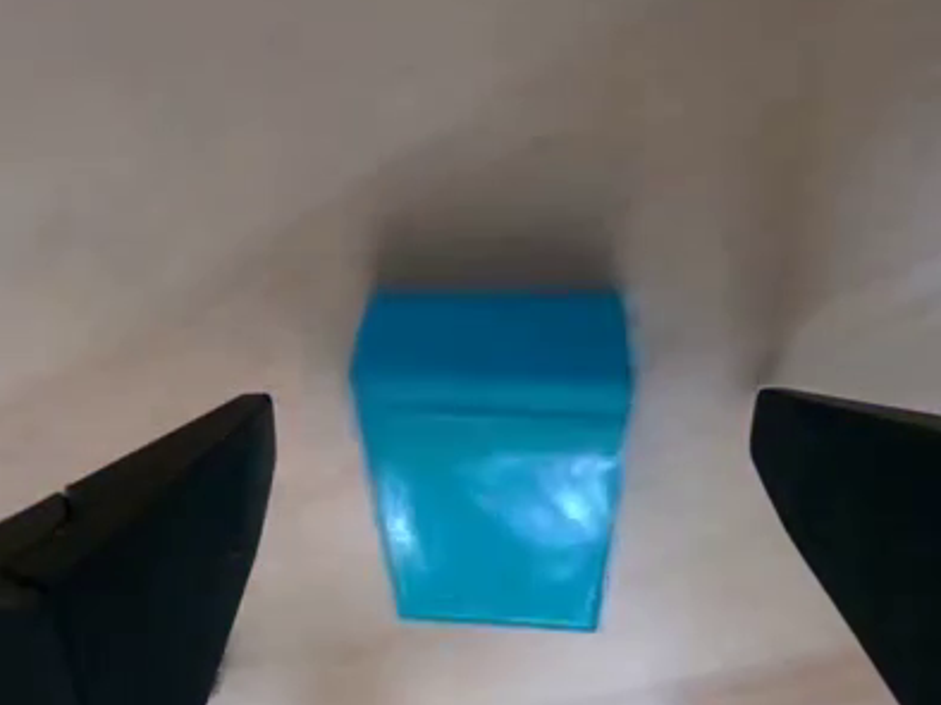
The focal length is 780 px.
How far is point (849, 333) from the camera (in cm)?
10.2
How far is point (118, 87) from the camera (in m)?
0.086
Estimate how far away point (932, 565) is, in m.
0.075
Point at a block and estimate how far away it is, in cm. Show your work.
Pixel: (490, 455)
Opposite edges: (366, 460), (622, 460)
Apparent size = 622 - 366 = 256 px
Actual size: about 3.2 cm
Distance from the camera = focal length * actual size / apparent size = 780 * 3.2 / 256 = 9.8 cm
